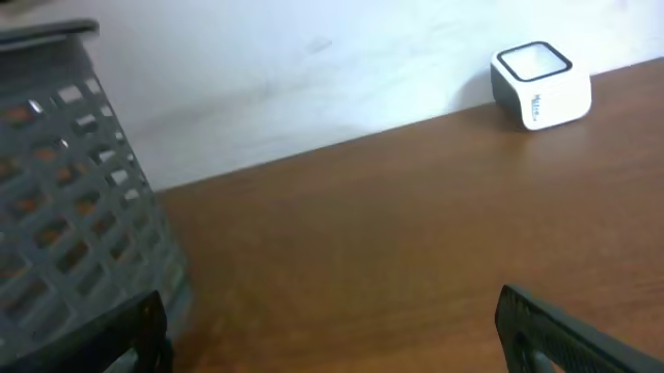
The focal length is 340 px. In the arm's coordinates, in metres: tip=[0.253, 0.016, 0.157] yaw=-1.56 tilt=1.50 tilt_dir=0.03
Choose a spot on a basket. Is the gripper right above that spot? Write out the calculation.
Basket: at (72, 207)
Where the gripper would land: below the image
Gap right in the image ≈ -0.195 m
Gap up in the image ≈ 0.134 m
Image right, in the arm's axes = (cos(yaw), sin(yaw)) = (cos(-1.56), sin(-1.56)) = (0.011, -1.000)
Image up, in the arm's axes = (-sin(yaw), cos(yaw)) = (1.000, 0.011)
Move = gap right × image right + gap up × image up = -0.195 × (0.011, -1.000) + 0.134 × (1.000, 0.011) = (0.132, 0.196) m
Goal = tip + move = (0.253, 0.016) + (0.132, 0.196) = (0.385, 0.212) m
Length of the move = √(0.132² + 0.196²) = 0.236 m
Lined up (within 0.02 m)? 0.236 ≥ 0.02, so no
